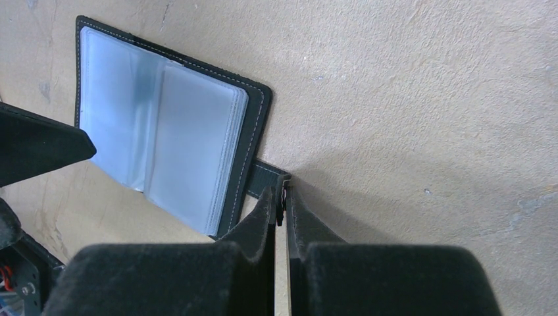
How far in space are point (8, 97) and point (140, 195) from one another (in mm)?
185

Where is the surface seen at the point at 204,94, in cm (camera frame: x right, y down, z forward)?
(-4.4, -3.8, 15.8)

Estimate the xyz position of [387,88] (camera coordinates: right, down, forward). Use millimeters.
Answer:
(45, -32, 124)

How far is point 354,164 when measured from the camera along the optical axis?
5.43 inches

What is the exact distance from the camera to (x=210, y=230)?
17.9 centimetres

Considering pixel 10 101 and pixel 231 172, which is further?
pixel 10 101

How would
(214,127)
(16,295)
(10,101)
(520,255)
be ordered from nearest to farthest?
(520,255) < (214,127) < (10,101) < (16,295)

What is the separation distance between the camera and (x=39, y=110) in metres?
0.25

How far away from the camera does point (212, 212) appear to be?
175mm

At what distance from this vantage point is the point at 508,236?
11.7 centimetres

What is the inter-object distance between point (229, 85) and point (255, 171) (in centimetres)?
4.9

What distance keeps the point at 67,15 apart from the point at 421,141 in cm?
25.2

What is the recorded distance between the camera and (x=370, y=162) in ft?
0.44

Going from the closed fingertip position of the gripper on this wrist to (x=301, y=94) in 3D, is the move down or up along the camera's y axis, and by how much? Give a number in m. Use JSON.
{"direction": "up", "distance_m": 0.049}

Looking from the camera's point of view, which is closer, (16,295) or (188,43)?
(188,43)

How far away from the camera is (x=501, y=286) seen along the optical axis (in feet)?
0.40

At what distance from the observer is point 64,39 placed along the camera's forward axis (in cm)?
21.2

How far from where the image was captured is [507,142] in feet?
0.36

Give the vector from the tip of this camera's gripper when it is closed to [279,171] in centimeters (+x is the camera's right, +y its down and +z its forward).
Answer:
(-0.1, -1.1, 0.6)

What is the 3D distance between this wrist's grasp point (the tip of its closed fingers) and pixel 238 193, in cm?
2.9

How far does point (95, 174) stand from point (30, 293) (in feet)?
0.69

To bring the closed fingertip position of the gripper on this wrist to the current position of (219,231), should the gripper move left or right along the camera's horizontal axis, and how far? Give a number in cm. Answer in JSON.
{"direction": "left", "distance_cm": 3.9}

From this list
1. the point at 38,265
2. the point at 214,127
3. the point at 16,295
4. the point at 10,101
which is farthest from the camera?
the point at 16,295

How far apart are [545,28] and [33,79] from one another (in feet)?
1.11

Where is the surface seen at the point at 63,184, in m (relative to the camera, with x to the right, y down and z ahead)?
(-0.205, 0.020, 0.262)

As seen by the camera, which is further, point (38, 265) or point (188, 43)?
point (38, 265)

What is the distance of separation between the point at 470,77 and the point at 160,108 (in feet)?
0.53
